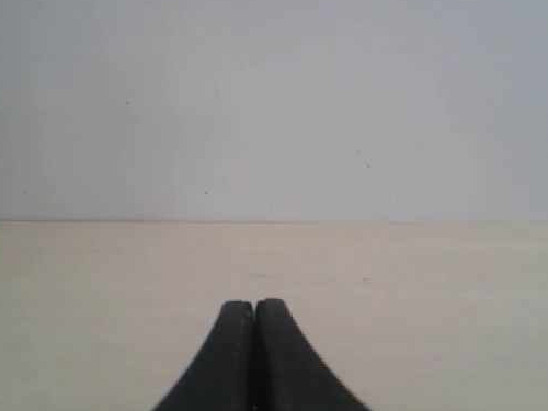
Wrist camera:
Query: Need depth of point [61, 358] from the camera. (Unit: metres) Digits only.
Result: 0.425
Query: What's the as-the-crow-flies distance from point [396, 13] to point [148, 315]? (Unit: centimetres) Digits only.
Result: 42.3
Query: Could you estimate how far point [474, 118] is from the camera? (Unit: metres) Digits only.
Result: 0.659
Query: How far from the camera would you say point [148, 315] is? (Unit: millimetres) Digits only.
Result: 489
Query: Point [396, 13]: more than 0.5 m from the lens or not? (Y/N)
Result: Y
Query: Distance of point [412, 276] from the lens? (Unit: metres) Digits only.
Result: 0.565
